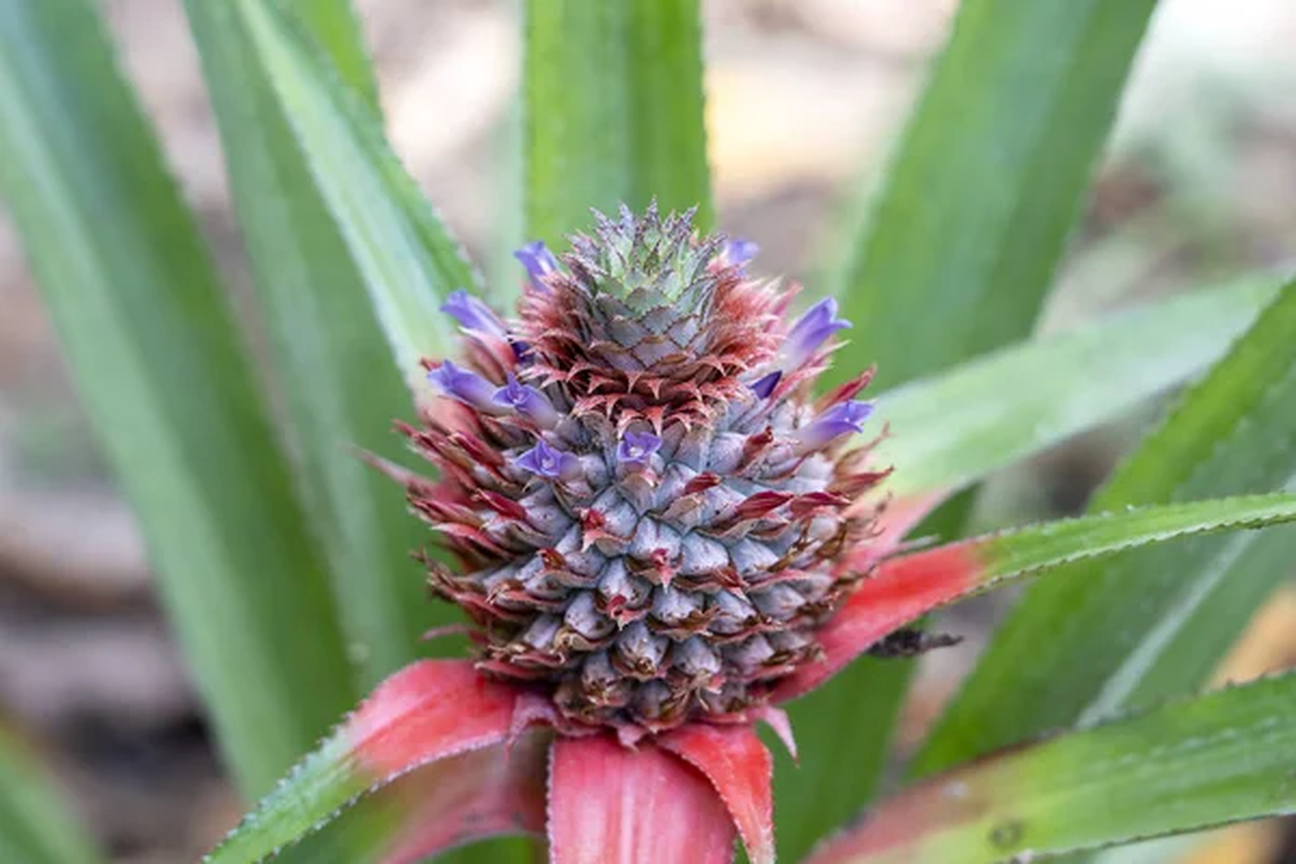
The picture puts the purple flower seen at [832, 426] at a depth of forty centimetres.
